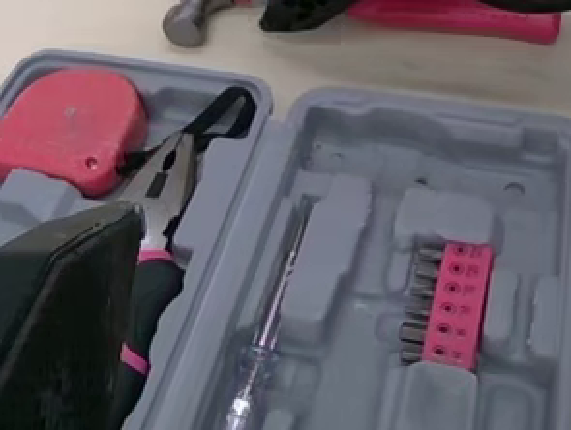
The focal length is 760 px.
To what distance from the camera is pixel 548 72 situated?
0.317 metres

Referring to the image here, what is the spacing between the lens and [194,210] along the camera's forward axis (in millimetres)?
283

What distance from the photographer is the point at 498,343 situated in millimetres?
240

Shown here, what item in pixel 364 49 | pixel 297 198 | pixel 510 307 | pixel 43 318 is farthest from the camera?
pixel 364 49

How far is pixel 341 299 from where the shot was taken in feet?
0.848

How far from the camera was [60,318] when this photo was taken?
0.075 metres

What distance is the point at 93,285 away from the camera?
0.084 m

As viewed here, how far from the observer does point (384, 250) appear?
26.6cm

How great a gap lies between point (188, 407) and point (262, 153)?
0.098 metres

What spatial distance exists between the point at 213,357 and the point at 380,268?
2.49 inches

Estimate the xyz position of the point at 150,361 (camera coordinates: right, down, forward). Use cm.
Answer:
(-4.3, 4.6, 25.3)

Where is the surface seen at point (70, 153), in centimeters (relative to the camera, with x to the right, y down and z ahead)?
(-8.2, -2.4, 30.1)

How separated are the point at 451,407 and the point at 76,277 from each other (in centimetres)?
17.0

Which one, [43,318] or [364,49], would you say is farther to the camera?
[364,49]

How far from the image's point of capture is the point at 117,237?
9.2cm

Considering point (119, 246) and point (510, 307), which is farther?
point (510, 307)

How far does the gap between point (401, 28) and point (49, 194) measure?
6.62 inches

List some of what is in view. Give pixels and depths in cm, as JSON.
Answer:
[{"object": "tape measure", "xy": [70, 122], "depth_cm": 31.0}]
